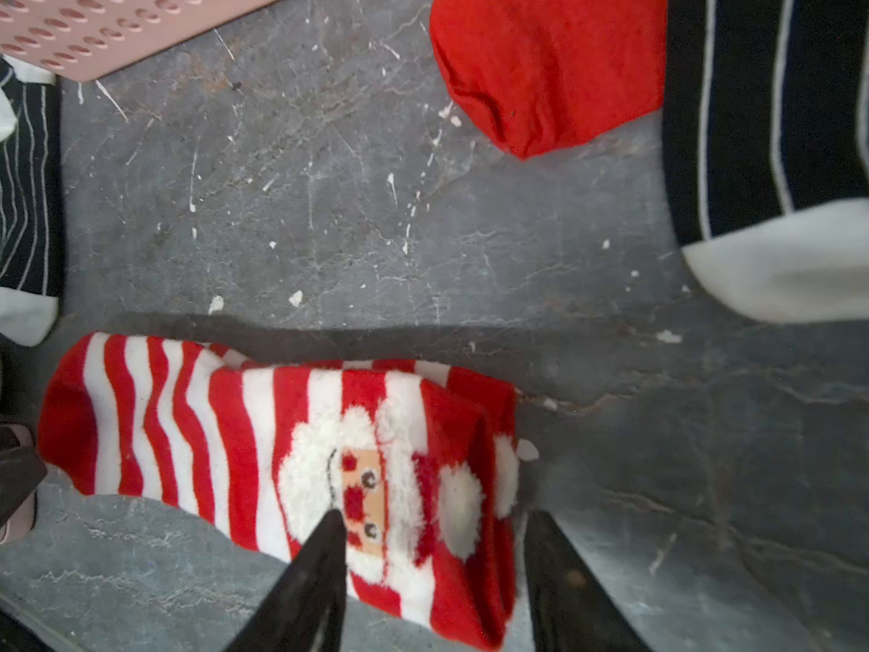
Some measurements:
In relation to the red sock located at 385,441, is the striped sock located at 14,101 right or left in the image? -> left
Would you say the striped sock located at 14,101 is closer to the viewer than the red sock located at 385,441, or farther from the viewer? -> farther
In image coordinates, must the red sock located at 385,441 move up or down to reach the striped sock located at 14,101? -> up
